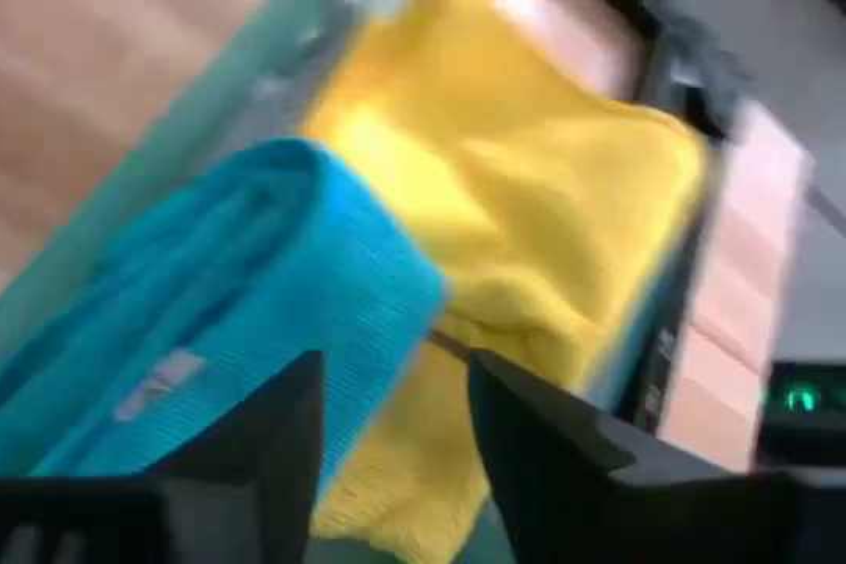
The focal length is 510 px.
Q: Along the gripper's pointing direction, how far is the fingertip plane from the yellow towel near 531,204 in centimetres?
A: 10.9 centimetres.
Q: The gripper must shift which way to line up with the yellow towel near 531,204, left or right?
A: Right.
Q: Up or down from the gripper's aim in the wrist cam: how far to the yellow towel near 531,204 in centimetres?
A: 1.4 centimetres up.
